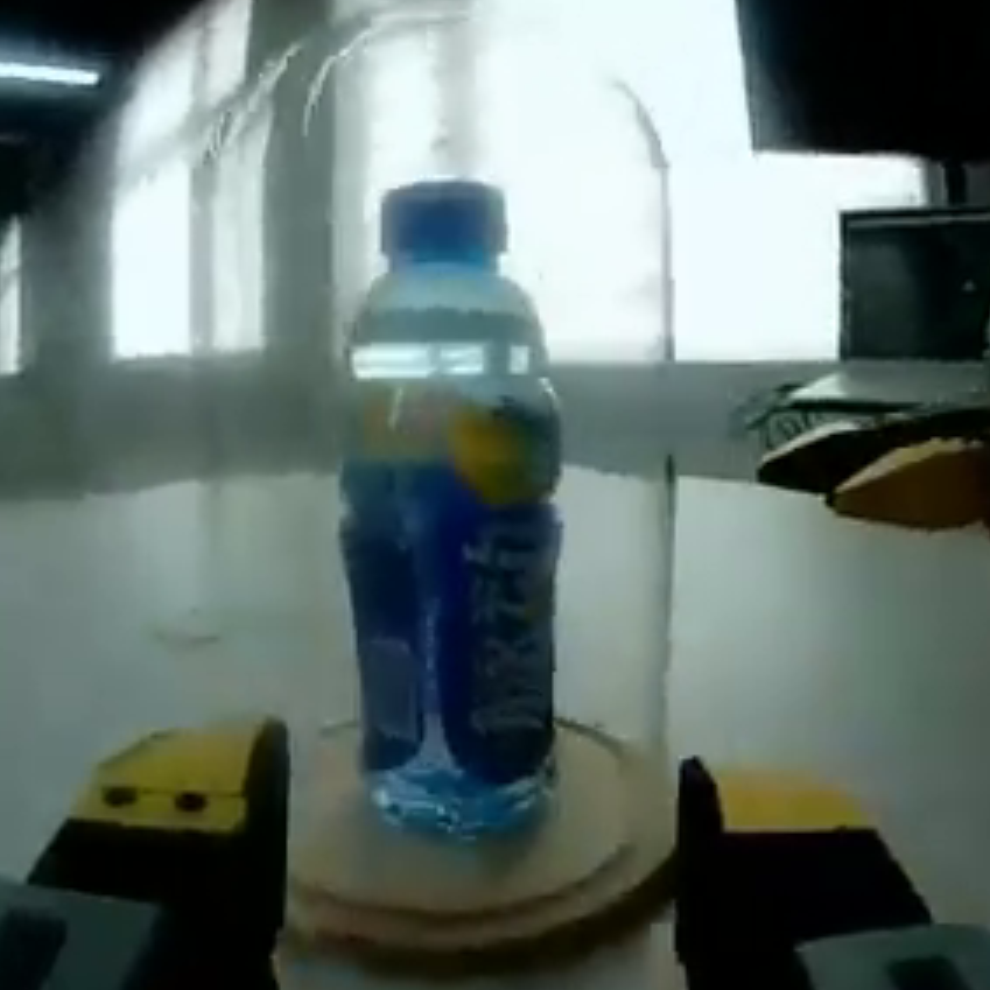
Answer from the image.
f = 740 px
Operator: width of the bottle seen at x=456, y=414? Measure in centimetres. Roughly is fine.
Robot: 6
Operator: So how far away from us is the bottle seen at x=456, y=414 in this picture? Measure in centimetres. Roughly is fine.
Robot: 20
